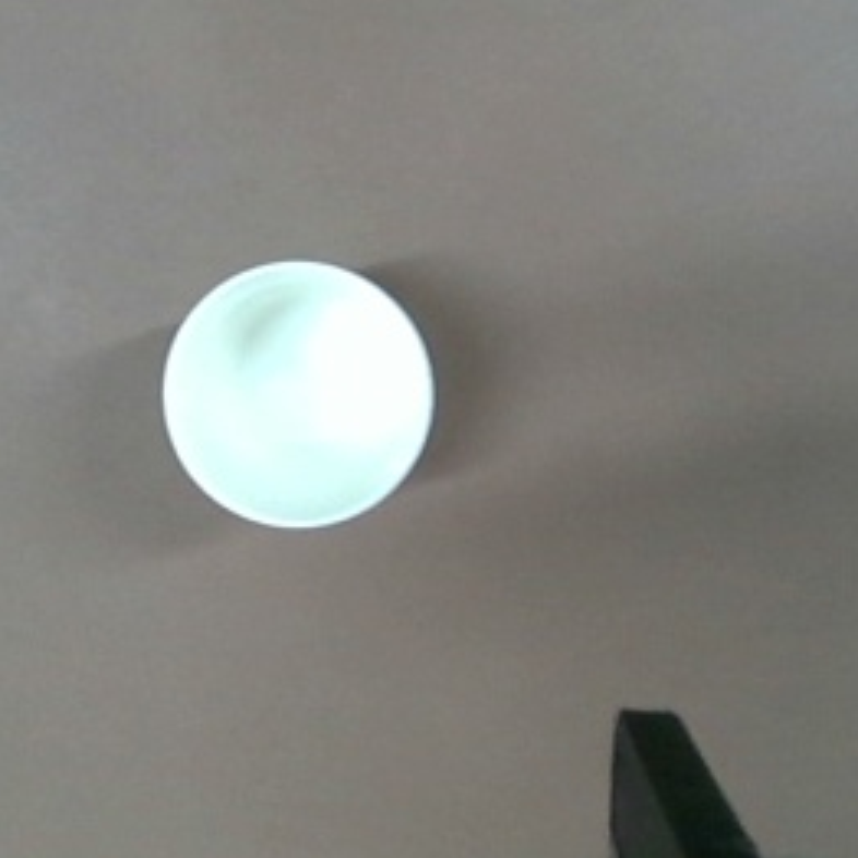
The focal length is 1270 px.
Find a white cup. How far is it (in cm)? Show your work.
Location: (296, 374)
Endpoints: (165, 394), (433, 394)
Size in pixels = 433 - 165 = 268 px
Actual size ~ 8.4 cm
Distance = focal length * actual size / size in pixels = 1270 * 8.4 / 268 = 39.8 cm
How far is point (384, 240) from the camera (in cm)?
44.7
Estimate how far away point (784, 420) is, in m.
0.447
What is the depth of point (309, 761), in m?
0.453
